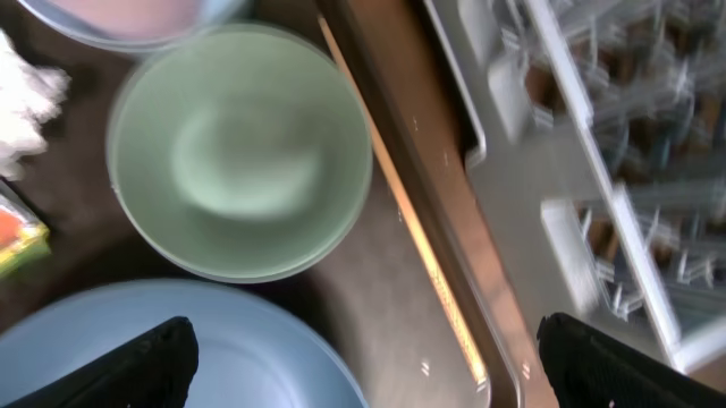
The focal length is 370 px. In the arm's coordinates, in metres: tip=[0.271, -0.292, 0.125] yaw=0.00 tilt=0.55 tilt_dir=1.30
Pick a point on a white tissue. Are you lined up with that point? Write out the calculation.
White tissue: pixel (34, 86)
Spot straight below the gripper: (328, 275)
Offset right in the image: about -0.146 m
Offset up in the image: about 0.095 m
Image right, in the arm's axes = (cos(yaw), sin(yaw)) = (cos(0.00), sin(0.00)) = (1.000, 0.000)
Image up, in the arm's axes = (-sin(yaw), cos(yaw)) = (0.000, 1.000)
Move = offset right * image right + offset up * image up = -0.146 * (1.000, 0.000) + 0.095 * (0.000, 1.000) = (-0.146, 0.095) m
New position = tip + move = (0.271, -0.292) + (-0.146, 0.095) = (0.125, -0.197) m
Length of the move = sqrt((-0.146)^2 + 0.095^2) = 0.174 m
Lined up (within 0.02 m)? 0.174 >= 0.02, so no
